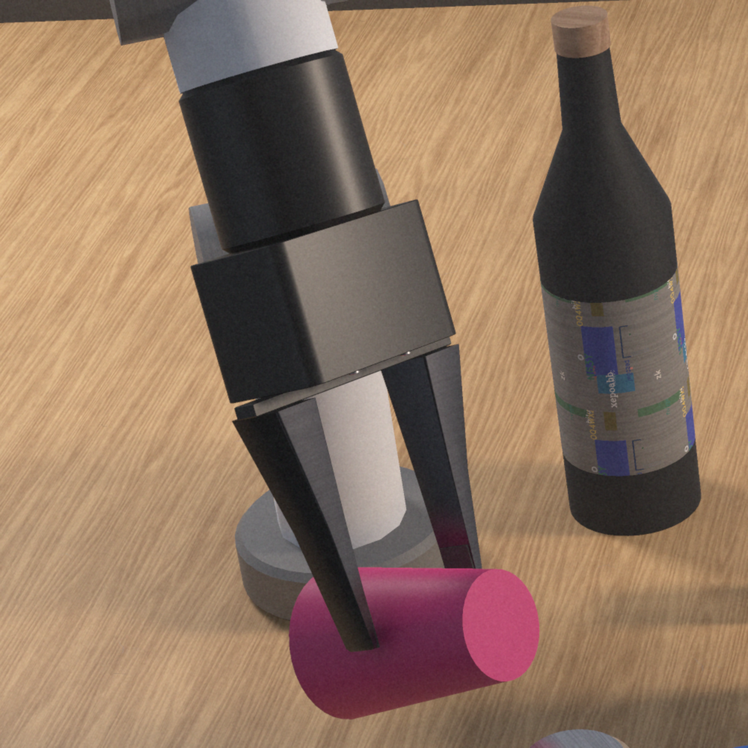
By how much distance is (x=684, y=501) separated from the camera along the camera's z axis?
163.9 centimetres

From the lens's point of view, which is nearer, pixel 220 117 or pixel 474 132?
pixel 220 117

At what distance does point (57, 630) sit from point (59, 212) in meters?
0.567

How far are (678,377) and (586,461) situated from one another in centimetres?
7.1

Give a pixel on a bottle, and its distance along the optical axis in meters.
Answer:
(612, 304), 1.566 meters

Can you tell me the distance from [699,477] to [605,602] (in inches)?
4.53

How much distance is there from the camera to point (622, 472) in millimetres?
1617

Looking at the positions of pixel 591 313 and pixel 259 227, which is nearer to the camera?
pixel 259 227

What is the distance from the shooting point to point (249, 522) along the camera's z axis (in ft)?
5.385

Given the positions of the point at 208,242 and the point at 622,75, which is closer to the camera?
the point at 208,242

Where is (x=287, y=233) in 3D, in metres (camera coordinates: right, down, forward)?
(-0.037, -0.060, 1.238)

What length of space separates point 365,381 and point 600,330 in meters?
0.131

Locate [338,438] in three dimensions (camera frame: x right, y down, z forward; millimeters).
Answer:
(-19, 35, 1568)

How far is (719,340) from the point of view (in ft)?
5.975

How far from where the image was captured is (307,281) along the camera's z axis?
4.033 ft

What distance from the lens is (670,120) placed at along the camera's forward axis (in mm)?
2121

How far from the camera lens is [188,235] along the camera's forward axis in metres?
2.068

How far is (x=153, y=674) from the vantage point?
1.584 meters
